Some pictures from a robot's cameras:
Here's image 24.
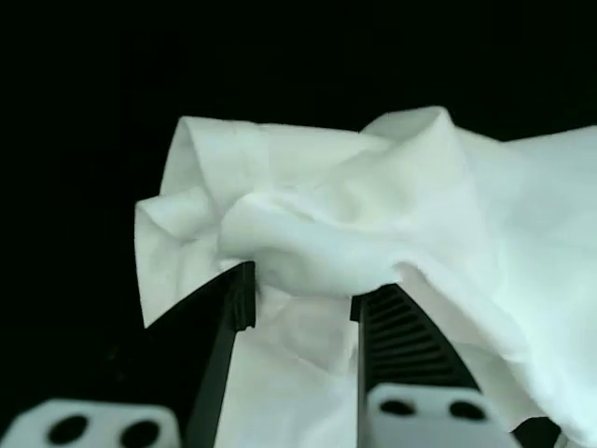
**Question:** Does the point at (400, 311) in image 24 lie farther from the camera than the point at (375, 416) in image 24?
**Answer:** yes

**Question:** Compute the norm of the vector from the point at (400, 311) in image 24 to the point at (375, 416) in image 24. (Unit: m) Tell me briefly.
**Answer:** About 0.037 metres apart.

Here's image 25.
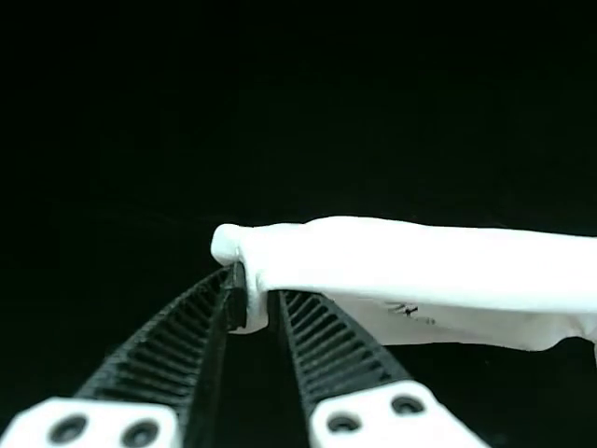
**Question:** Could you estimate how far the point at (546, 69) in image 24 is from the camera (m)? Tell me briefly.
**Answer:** 0.139 metres, roughly.

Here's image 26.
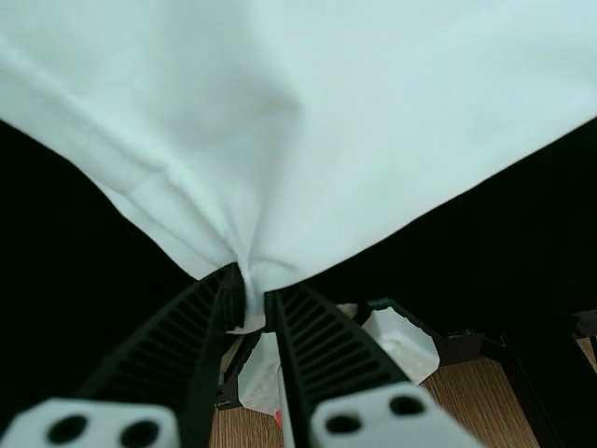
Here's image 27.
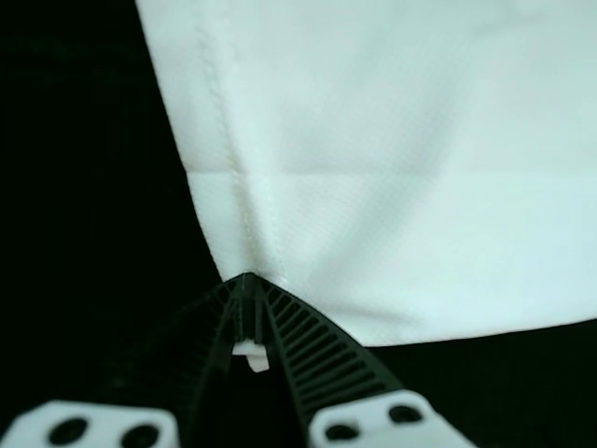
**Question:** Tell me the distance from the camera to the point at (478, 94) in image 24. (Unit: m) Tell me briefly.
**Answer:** It's about 0.141 metres away.

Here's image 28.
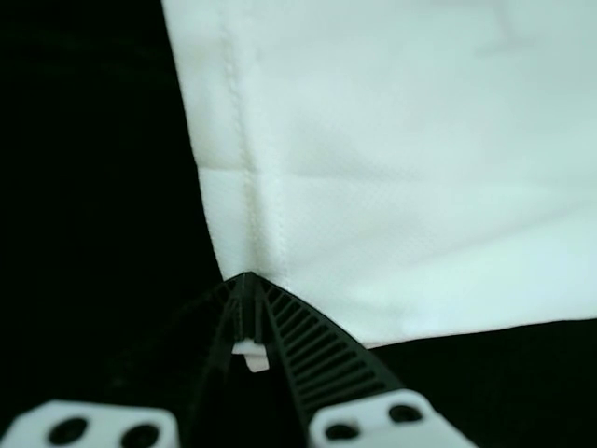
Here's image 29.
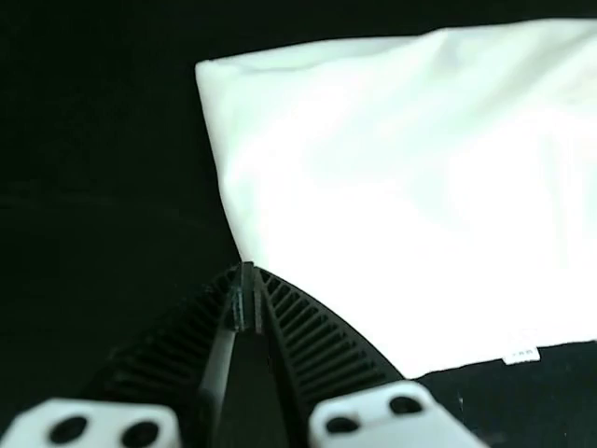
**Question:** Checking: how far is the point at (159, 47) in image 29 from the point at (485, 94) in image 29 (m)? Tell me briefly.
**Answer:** Around 0.143 metres.

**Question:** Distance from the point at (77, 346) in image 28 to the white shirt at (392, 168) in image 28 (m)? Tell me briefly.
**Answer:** Somewhere around 0.121 metres.

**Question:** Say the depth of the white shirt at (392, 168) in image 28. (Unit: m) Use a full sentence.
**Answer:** The camera is 0.138 metres from the white shirt at (392, 168) in image 28.

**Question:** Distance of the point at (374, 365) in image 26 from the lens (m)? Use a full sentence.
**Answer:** The camera is 0.097 metres from the point at (374, 365) in image 26.

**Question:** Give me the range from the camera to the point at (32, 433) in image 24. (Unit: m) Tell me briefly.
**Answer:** Approximately 0.069 metres.

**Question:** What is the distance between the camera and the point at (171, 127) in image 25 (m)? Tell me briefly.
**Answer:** Roughly 0.280 metres from the viewpoint.

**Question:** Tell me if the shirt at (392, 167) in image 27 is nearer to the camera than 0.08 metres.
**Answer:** no

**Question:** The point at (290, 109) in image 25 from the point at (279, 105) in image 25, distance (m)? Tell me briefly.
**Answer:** It's about 0.008 metres.

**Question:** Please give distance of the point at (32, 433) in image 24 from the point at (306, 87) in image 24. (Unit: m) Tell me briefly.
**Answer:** Roughly 0.116 metres in a straight line.

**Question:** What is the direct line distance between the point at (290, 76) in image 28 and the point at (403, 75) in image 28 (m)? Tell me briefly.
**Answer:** My estimate is 0.038 metres.

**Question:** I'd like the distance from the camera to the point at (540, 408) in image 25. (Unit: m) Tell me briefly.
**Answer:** Maybe 0.282 metres.

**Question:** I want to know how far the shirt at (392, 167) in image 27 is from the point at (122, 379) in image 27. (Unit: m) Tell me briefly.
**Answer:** Best guess: 0.105 metres.

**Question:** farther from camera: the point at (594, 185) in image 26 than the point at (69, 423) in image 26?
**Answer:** yes

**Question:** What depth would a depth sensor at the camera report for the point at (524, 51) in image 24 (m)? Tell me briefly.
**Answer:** That's 0.137 metres.

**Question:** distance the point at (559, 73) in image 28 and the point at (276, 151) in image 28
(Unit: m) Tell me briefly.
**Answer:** Somewhere around 0.107 metres.

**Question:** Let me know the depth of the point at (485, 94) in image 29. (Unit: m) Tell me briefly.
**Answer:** The point at (485, 94) in image 29 sits about 0.185 metres away.

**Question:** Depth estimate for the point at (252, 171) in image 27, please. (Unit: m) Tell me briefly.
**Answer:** The point at (252, 171) in image 27 sits about 0.137 metres away.

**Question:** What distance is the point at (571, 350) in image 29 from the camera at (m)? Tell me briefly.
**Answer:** I'd say 0.209 metres.

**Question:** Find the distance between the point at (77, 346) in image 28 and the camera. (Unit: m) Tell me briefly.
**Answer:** It's about 0.144 metres away.

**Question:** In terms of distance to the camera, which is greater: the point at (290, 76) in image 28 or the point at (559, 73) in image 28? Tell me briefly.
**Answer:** The point at (559, 73) in image 28 is further.

